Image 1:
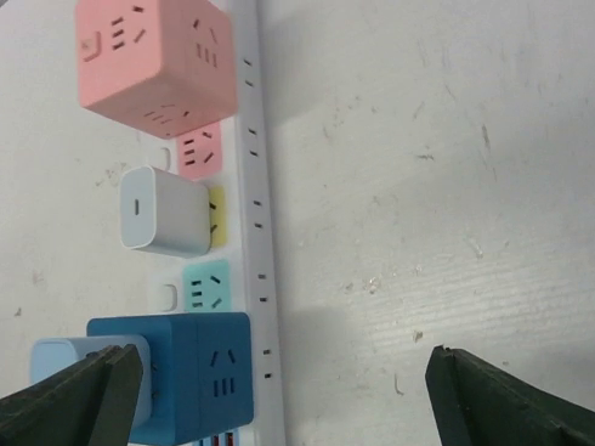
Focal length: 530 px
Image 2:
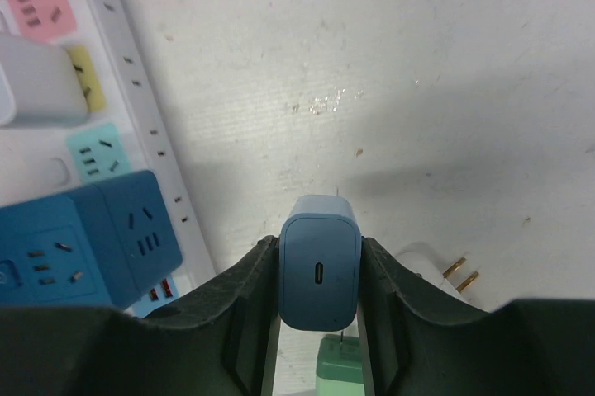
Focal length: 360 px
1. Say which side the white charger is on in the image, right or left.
Left.
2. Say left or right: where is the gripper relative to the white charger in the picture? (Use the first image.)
Right.
